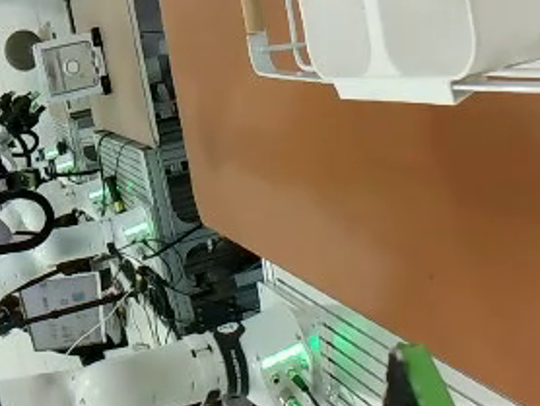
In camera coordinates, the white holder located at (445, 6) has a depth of 0.343m.
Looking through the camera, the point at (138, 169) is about 2.343m away.
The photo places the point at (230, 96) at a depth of 1.004m.
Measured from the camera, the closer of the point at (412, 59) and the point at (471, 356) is the point at (412, 59).
